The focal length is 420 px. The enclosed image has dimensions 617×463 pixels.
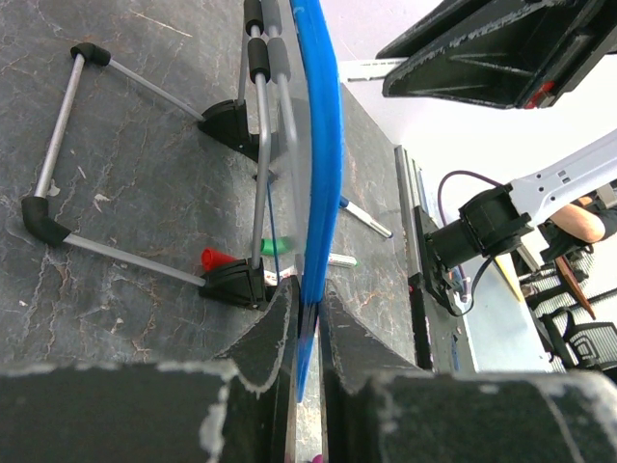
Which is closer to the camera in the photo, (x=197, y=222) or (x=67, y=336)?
(x=67, y=336)

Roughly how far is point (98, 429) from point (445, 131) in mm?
905

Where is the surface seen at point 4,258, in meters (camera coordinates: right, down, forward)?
(-0.131, 0.012, 0.180)

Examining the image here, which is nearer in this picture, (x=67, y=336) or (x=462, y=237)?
(x=67, y=336)

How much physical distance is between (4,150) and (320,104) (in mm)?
194

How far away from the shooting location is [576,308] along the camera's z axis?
101.17 inches

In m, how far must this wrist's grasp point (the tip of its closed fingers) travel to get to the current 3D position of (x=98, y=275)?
0.12

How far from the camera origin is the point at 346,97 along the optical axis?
28.70 inches

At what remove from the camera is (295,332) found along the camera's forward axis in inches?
3.70

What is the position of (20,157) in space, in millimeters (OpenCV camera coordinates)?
(-143, -37, 209)

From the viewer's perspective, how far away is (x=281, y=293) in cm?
12.3

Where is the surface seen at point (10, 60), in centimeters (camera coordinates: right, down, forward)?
(-16.5, -9.5, 23.2)

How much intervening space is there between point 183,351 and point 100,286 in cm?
5.5

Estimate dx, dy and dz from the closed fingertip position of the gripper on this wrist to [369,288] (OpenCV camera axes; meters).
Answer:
(0.063, 0.041, 0.285)

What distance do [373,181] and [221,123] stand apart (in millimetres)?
320

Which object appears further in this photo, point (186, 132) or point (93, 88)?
point (186, 132)

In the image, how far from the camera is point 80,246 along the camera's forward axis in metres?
0.21

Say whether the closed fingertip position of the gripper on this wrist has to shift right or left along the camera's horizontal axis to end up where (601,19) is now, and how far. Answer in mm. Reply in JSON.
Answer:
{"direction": "right", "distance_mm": 142}

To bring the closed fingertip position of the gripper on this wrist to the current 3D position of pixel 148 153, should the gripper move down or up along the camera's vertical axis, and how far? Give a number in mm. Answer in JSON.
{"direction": "up", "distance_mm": 71}

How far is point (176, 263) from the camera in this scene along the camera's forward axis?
0.25m

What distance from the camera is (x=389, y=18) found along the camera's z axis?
0.72 m

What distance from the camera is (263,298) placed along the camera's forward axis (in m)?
0.27

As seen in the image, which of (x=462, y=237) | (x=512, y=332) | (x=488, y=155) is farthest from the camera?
(x=488, y=155)

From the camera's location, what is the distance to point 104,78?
0.930 feet

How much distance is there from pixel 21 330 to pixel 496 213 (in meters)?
0.54

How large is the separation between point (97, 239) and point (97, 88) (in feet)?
0.38

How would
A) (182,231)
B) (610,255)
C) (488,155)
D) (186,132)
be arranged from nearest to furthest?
(182,231)
(186,132)
(488,155)
(610,255)
